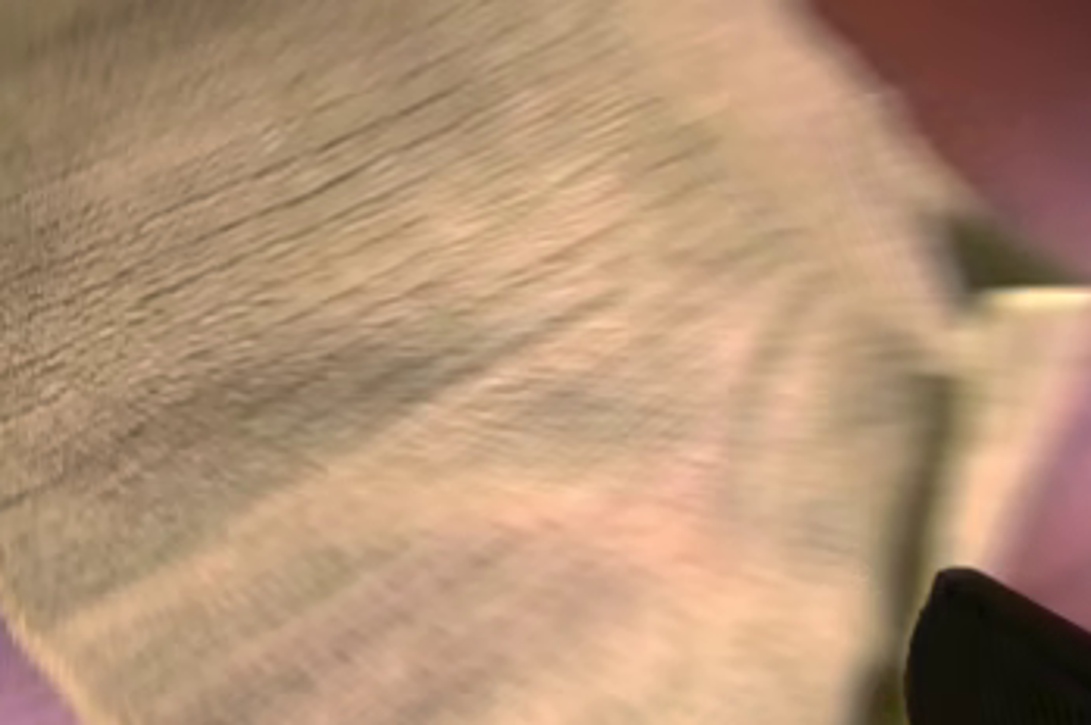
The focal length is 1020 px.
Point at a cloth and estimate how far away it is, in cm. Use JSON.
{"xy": [361, 210], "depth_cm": 22.0}
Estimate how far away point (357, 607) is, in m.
0.225
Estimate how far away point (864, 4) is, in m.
0.274
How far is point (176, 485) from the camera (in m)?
0.207
